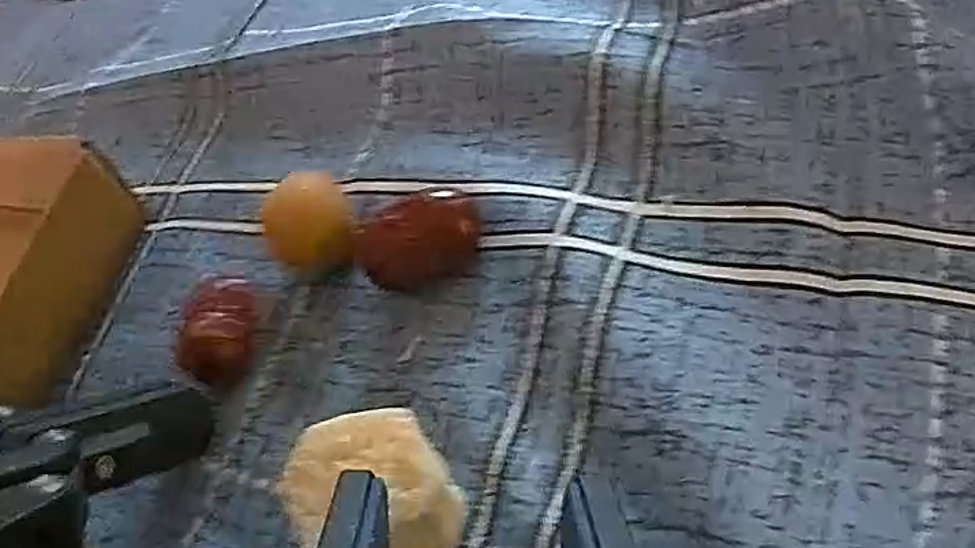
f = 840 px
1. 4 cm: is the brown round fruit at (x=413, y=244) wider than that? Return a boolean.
False
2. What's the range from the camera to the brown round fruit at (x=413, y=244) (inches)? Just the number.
7.7
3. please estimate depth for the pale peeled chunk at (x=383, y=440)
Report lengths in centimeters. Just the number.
15.4
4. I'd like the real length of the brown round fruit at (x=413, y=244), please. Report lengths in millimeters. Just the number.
31
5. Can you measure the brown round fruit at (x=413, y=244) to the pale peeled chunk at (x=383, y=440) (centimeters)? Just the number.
5.6
